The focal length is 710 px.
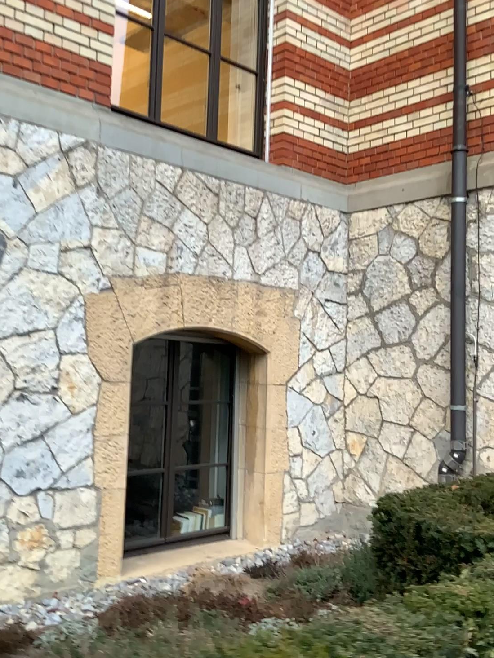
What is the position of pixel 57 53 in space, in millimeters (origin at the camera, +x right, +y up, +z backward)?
(-1229, 1787, -4567)

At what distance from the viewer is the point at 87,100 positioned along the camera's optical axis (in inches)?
185

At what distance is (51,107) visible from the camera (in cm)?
447

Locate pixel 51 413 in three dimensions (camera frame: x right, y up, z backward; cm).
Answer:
(-120, -52, -440)

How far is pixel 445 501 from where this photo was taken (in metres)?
3.30

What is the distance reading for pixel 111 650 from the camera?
2.77m

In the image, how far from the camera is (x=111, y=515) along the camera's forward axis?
4.67 meters

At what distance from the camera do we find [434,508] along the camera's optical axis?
123 inches

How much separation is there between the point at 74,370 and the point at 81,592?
4.41 feet

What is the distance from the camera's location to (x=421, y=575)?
3.09 meters

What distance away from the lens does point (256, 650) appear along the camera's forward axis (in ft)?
4.99

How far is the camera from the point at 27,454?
429 cm

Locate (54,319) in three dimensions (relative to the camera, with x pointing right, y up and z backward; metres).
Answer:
(-1.19, 0.06, -4.42)

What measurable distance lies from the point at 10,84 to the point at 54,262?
112cm
